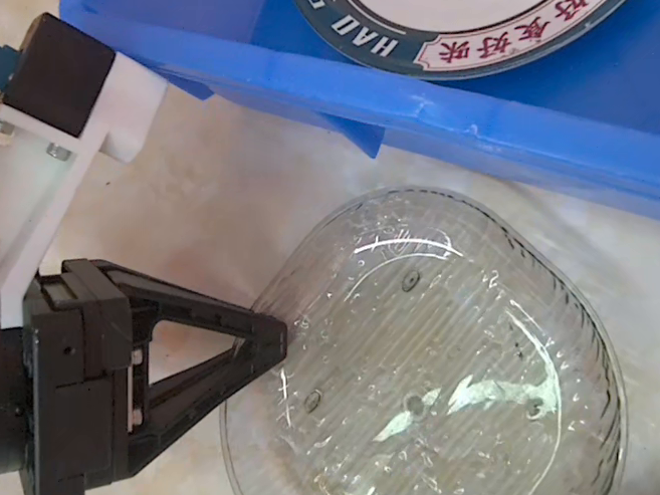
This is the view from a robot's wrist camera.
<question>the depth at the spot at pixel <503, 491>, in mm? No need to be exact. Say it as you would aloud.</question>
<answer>two hundred forty-seven millimetres</answer>
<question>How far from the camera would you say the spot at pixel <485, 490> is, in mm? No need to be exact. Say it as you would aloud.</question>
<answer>two hundred fifty millimetres</answer>
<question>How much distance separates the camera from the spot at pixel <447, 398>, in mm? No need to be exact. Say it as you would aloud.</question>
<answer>two hundred sixty-two millimetres</answer>
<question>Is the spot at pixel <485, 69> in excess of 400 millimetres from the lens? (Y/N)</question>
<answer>N</answer>
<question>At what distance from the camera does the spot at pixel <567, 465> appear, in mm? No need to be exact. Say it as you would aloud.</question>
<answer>two hundred thirty-nine millimetres</answer>
